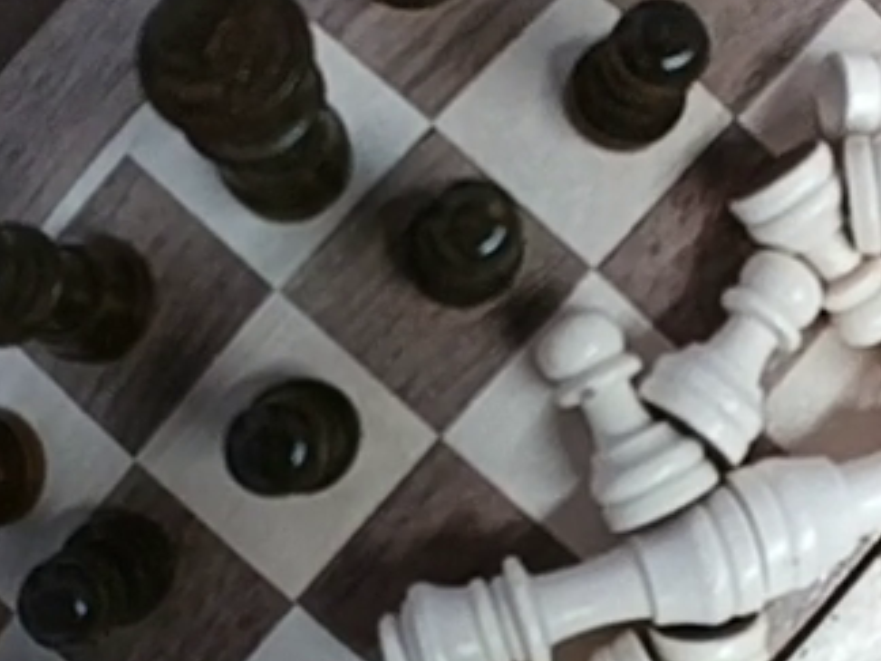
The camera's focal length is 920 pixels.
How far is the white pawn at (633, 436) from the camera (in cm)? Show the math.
Actual span ≈ 2.7 cm
Opposite edges: (578, 314), (668, 512)
Span in the image = sqrt((668 - 578)^2 + (512 - 314)^2) = 217 px
Depth = focal length * actual span / span in the image = 920 * 2.7 / 217 = 11.4 cm
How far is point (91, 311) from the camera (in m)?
0.101
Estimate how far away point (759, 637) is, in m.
0.115
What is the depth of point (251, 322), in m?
0.119
